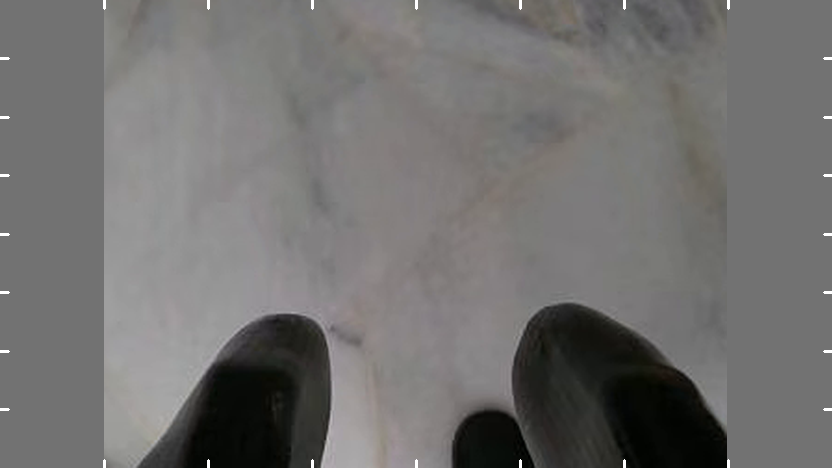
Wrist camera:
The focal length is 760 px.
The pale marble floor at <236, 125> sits 71 cm from the camera.
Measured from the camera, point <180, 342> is 68 cm away.
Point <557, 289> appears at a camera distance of 68 cm.
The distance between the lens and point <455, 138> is 70 cm.
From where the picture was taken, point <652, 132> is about 70 cm away.
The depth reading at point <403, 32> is 72 cm.
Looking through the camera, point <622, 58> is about 71 cm away.
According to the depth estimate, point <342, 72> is 72 cm from the camera.
